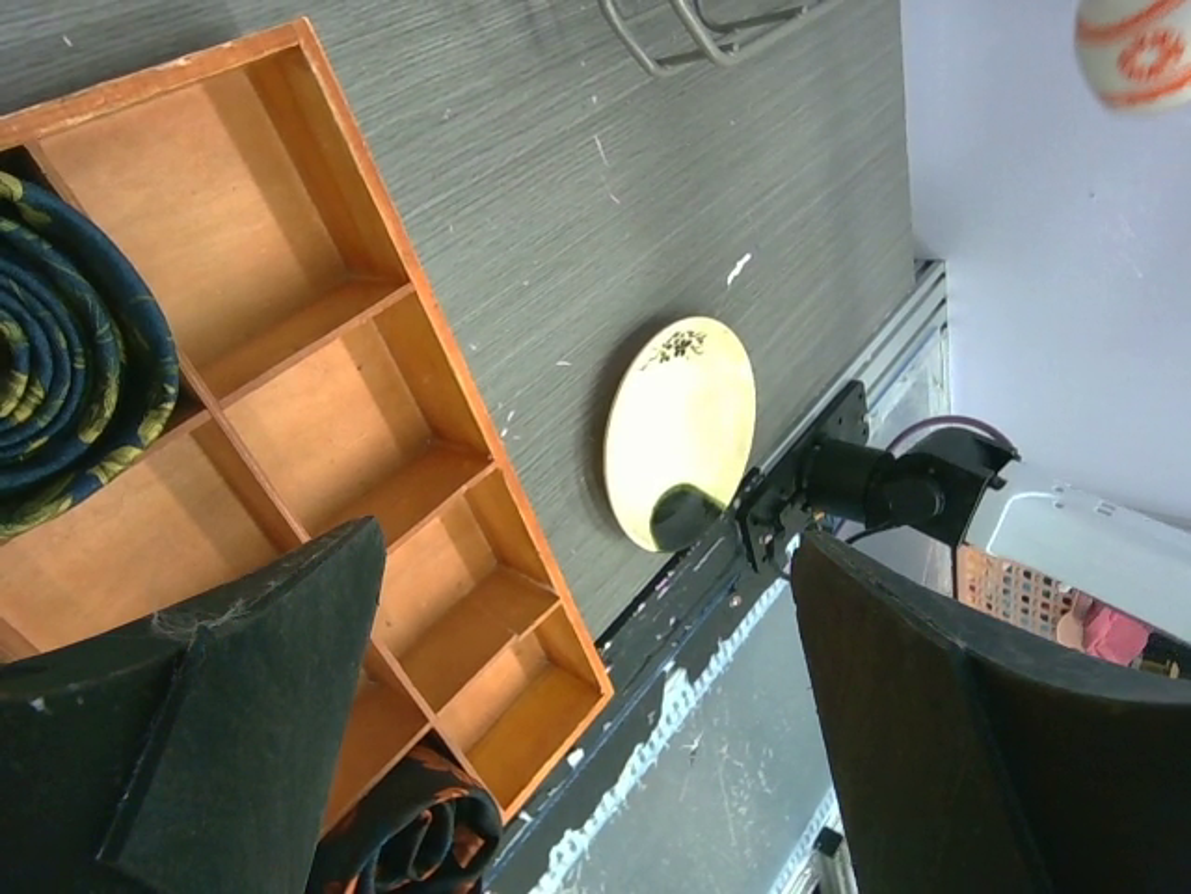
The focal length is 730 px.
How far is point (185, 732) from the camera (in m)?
0.078
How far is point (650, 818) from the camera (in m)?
0.553
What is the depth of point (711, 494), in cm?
50.9
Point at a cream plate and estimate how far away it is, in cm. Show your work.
Pixel: (680, 429)
Edge pixels: (671, 551), (686, 317)
Apparent size = sqrt((686 - 671)**2 + (551 - 317)**2) = 234 px
Actual size ~ 15.0 cm
Depth = focal length * actual size / apparent size = 730 * 15.0 / 234 = 46.8 cm
